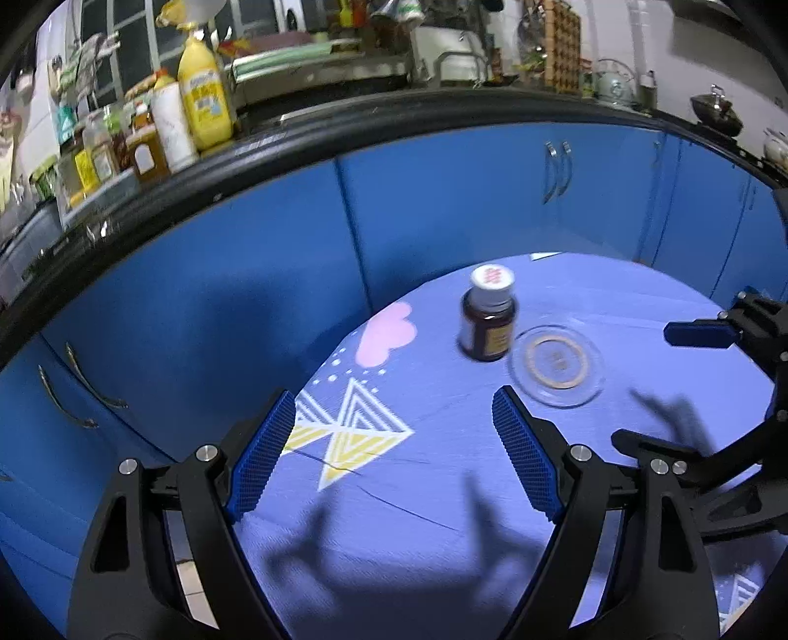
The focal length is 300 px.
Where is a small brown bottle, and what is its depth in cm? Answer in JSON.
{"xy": [487, 315], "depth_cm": 21.3}
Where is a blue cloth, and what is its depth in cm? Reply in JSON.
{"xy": [419, 501], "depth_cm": 16.4}
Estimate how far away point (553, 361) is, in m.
0.226
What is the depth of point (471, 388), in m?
0.223
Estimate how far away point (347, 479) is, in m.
0.179
